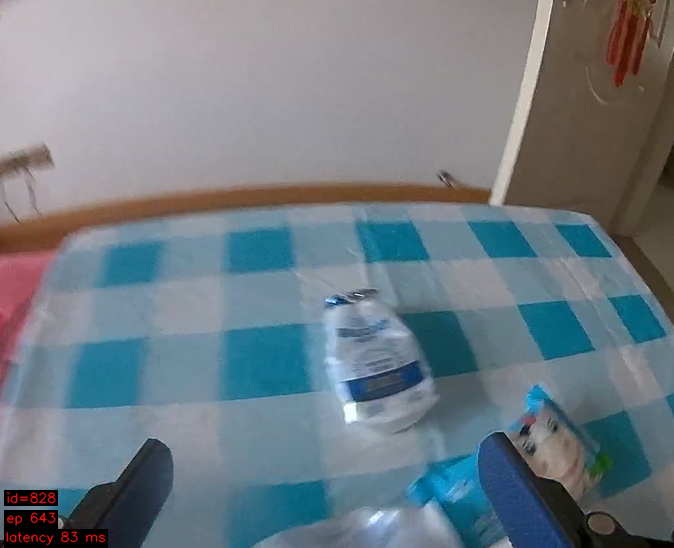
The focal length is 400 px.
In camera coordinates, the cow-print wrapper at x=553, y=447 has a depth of 7 inches.
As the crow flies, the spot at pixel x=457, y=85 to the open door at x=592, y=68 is 20 inches.
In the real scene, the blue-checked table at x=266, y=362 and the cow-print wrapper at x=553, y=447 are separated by 7 inches, point to point.
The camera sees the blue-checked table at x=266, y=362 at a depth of 10 inches.
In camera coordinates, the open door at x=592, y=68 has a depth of 34 inches.
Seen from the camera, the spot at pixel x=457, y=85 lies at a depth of 49 inches.
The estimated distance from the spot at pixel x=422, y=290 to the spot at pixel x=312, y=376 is 5 inches.
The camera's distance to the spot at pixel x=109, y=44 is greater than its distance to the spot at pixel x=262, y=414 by 30 inches.
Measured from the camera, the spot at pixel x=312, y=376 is 10 inches away.
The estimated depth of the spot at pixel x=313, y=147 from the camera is 54 inches.
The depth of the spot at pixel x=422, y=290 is 12 inches.
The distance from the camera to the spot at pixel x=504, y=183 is 42 inches.
